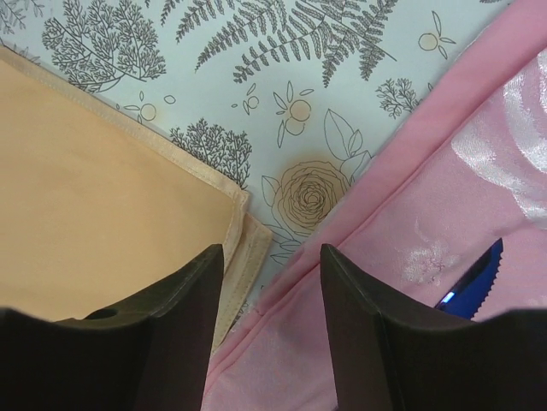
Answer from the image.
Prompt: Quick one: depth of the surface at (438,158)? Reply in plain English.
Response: The surface at (438,158) has a depth from the camera of 5.7 inches.

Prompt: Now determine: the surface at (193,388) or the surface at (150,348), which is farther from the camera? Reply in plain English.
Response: Ranking the surface at (193,388) and the surface at (150,348) by depth, the farther comes out as the surface at (193,388).

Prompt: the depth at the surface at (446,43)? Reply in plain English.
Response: The distance between the lens and the surface at (446,43) is 6.1 inches.

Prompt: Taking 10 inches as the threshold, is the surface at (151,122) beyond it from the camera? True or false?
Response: False

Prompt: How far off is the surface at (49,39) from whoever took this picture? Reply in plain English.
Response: The photo places the surface at (49,39) at a depth of 7.3 inches.

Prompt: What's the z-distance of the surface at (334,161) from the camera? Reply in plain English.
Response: The depth of the surface at (334,161) is 6.5 inches.

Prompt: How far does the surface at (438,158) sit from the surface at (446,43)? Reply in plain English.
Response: The surface at (438,158) lies at a distance from the surface at (446,43) of about 2.2 inches.

